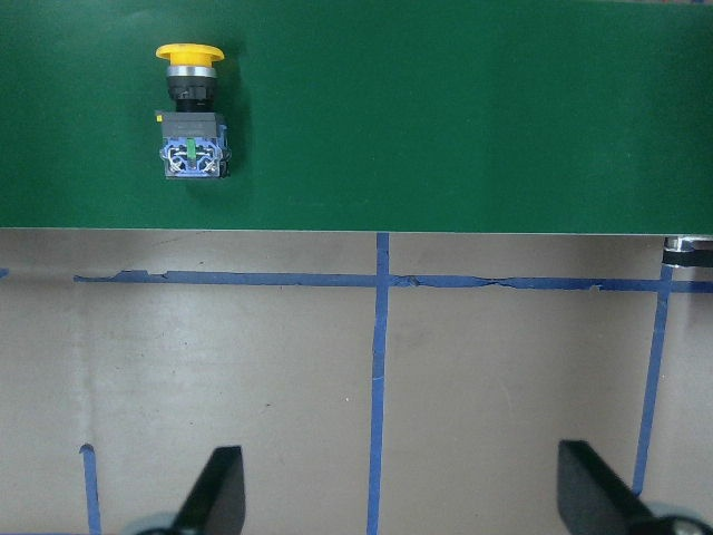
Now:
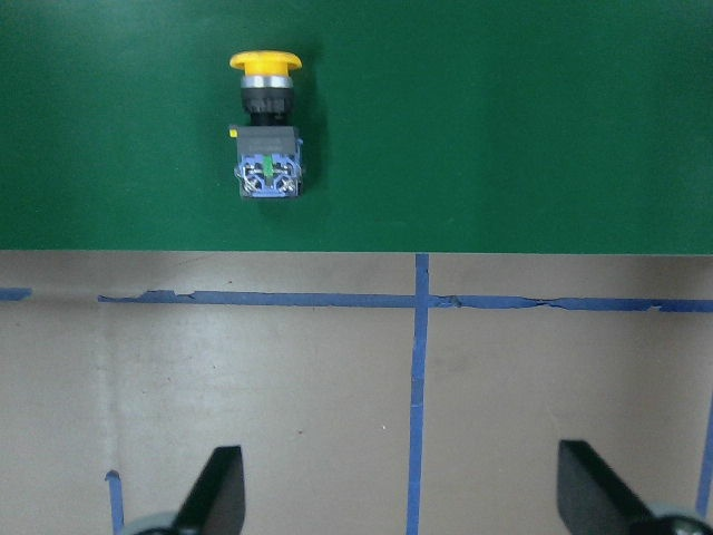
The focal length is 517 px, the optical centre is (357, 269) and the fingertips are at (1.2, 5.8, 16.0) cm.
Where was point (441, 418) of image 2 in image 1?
[401, 390]
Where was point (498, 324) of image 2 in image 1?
[453, 302]
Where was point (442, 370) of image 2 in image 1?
[402, 345]
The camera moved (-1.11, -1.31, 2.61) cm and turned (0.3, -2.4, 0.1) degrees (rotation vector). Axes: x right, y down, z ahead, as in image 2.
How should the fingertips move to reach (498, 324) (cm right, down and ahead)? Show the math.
Same point in image 1: (453, 302)
Lens distortion: small
With the camera's turn undone = (453, 302) rotated by (-0.3, 2.4, -0.1) degrees = (476, 305)
Disparity in x = 476 − 498 = -22 px
Pixels from centre = 476 − 357 = 119 px
Depth = (focal length × move right − pixels from centre × move ahead) / disparity = (517 × (-1.11) − 119 × 2.61) / (-22) = (-573.87 − 310.59) / (-22) = -884.46 / (-22) = 40.2 cm
Right of the camera = (x − centre x) × depth / focal length = (498 − 357) × 40.2 / 517 = 11.0 cm
Down from the camera = (y − centre y) × depth / focal length = (324 − 269) × 40.2 / 517 = 4.3 cm
Offset = (right, down, depth) − fingertips = (11.0, 4.3, 40.2) − (1.2, 5.8, 16.0) = (9.8, -1.5, 24.2) cm
Between the fingers? no
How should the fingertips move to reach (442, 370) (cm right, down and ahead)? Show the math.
Same point in image 1: (402, 345)
Lens distortion: small
With the camera's turn undone = (402, 345) rotated by (-0.3, 2.4, -0.1) degrees = (424, 348)
Disparity in y = 348 − 370 = -22 px
Pixels from centre = 348 − 269 = 79 px
Depth = (focal length × move down − pixels from centre × move ahead) / disparity = (517 × (-1.31) − 79 × 2.61) / (-22) = (-677.27 − 206.19) / (-22) = -883.46 / (-22) = 40.2 cm
Right of the camera = (x − centre x) × depth / focal length = (442 − 357) × 40.2 / 517 = 6.6 cm
Down from the camera = (y − centre y) × depth / focal length = (370 − 269) × 40.2 / 517 = 7.9 cm
Offset = (right, down, depth) − fingertips = (6.6, 7.9, 40.2) − (1.2, 5.8, 16.0) = (5.4, 2.1, 24.2) cm
Between the fingers? no
